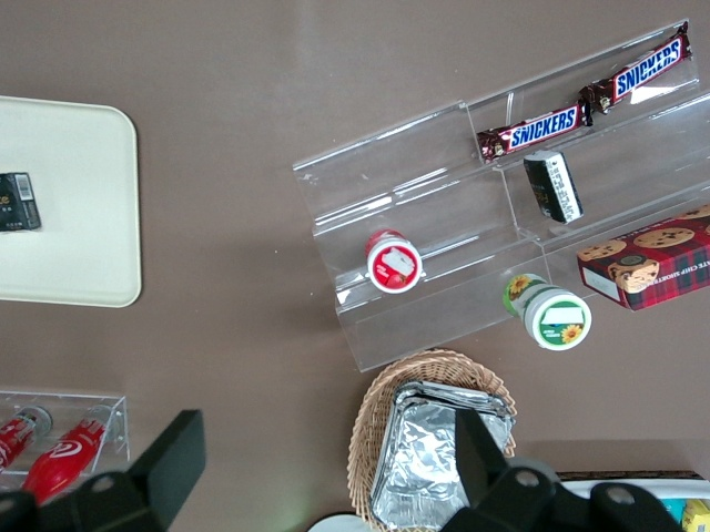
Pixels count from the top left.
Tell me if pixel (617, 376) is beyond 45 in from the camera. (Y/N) N.
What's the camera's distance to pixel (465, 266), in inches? Around 22.4 in.
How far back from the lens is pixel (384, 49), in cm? Around 52.2 cm.
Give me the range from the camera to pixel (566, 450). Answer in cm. Around 65.8 cm.
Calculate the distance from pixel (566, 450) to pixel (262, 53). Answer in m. Around 0.688 m.
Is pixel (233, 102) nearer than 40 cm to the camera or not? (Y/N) N.
